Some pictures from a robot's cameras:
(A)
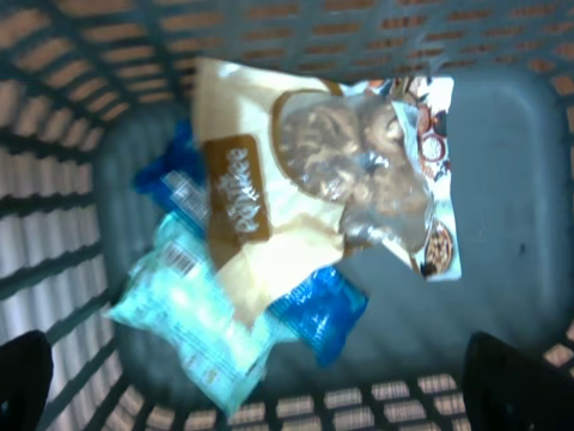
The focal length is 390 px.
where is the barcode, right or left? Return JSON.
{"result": "left"}
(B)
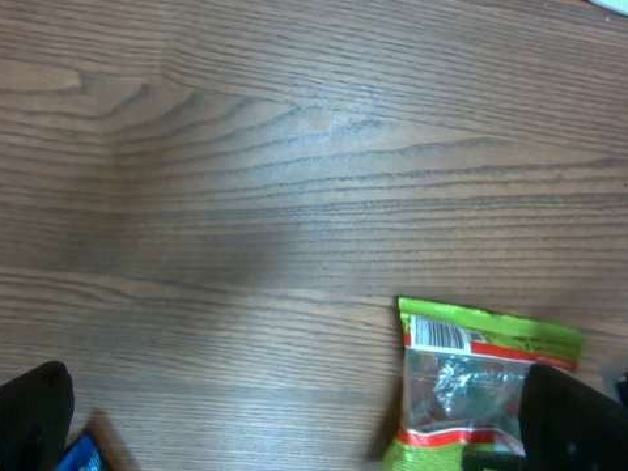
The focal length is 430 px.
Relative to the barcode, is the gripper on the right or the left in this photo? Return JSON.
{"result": "left"}
